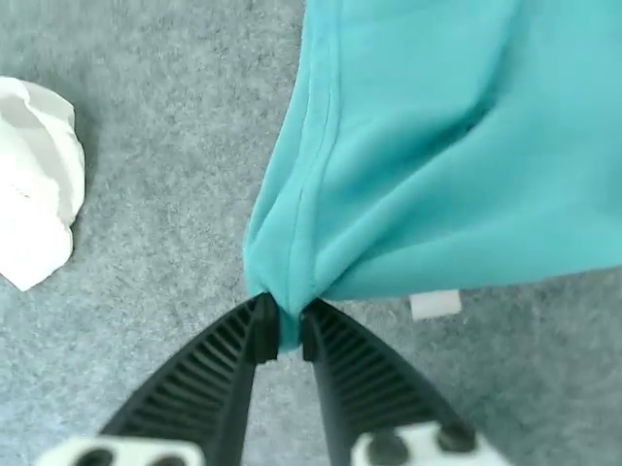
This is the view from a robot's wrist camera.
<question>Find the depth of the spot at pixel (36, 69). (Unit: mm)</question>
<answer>approximately 306 millimetres</answer>
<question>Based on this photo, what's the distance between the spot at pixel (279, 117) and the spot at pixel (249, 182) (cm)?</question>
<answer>approximately 4.5 centimetres</answer>
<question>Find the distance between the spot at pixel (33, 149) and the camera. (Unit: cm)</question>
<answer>approximately 26.5 centimetres</answer>
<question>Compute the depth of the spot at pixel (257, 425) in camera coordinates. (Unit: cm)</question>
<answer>approximately 27.6 centimetres</answer>
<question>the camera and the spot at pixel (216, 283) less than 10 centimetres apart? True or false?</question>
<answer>false</answer>
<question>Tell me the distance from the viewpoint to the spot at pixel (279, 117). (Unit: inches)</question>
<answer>approximately 11.1 inches</answer>
